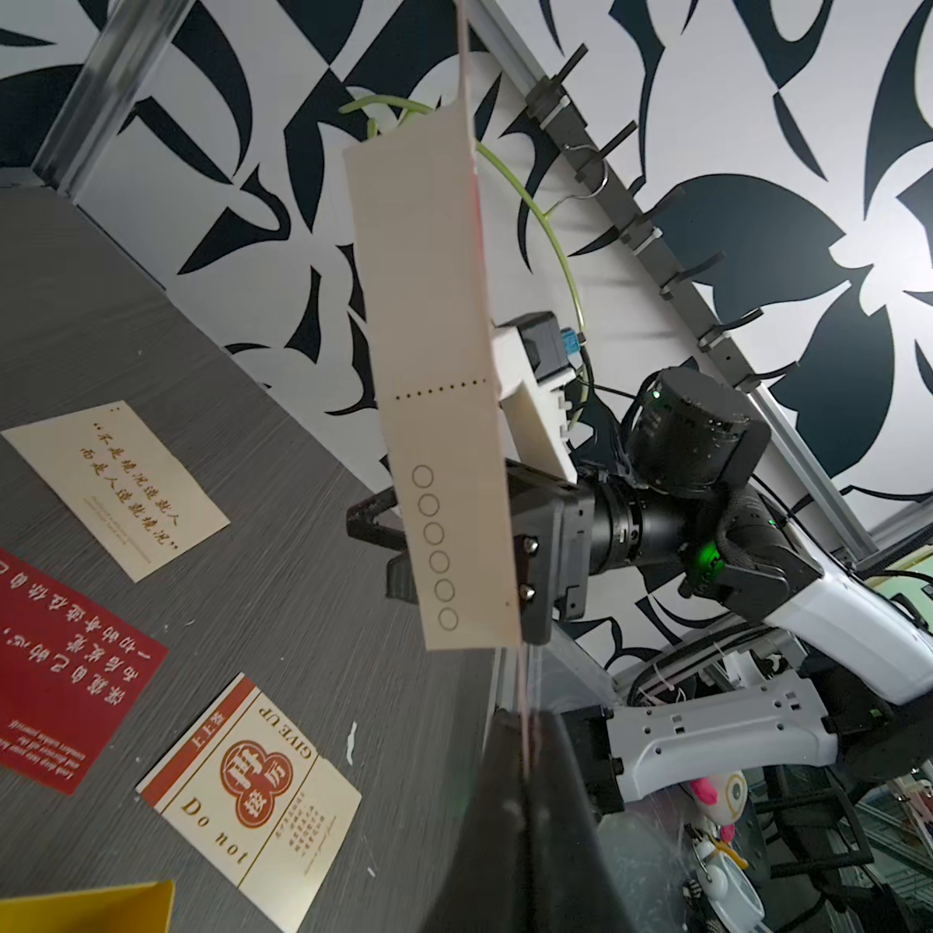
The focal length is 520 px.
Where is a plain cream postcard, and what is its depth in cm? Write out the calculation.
Position in the image: (116, 488)
Opposite edges: (74, 514), (159, 438)
Apparent size = √((159 - 74)² + (514 - 438)²) = 114 px
Real size ≈ 10.0 cm
Distance = focal length · real size / apparent size = 520 · 10.0 / 114 = 45.6 cm
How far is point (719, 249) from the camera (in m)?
0.604
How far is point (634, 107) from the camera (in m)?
0.552
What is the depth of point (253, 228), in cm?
63.2
